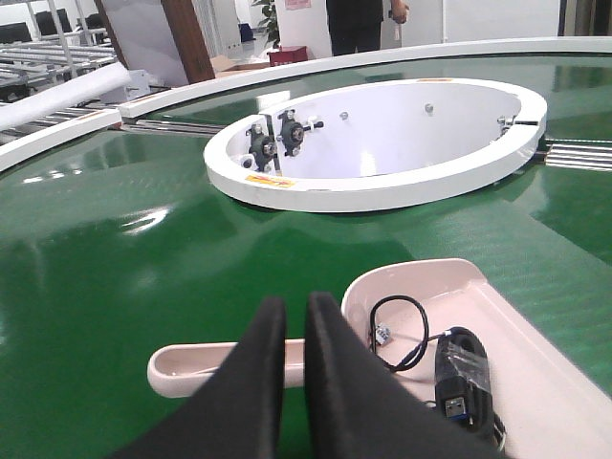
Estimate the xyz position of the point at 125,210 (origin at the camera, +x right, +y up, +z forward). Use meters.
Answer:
(-0.262, 0.000, 0.759)

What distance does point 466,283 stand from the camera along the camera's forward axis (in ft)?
1.453

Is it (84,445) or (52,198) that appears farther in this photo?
(52,198)

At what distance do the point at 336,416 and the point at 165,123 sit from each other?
1.301 m

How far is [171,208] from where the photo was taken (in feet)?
2.421

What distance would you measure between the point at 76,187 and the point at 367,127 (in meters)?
0.665

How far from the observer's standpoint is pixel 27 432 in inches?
14.68

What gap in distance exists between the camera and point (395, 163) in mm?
1157

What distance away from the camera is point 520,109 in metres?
0.811

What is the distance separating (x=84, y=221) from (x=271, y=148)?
1.342 feet

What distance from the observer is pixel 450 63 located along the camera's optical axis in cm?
142.1

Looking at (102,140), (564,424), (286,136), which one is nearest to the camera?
(564,424)

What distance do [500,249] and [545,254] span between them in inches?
1.64

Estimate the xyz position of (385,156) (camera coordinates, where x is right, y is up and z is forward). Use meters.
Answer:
(0.237, 0.134, 1.161)

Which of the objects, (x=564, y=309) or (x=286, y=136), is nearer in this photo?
(x=564, y=309)

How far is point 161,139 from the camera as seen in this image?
1141mm

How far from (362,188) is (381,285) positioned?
0.214 metres

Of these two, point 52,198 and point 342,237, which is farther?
point 52,198

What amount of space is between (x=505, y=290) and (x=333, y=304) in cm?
38.7

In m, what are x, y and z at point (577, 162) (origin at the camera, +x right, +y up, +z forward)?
(0.401, 0.068, 0.658)

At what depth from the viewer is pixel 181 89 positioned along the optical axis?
1511 mm

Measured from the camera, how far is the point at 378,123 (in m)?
1.147

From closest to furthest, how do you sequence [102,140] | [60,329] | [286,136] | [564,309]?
1. [564,309]
2. [60,329]
3. [286,136]
4. [102,140]
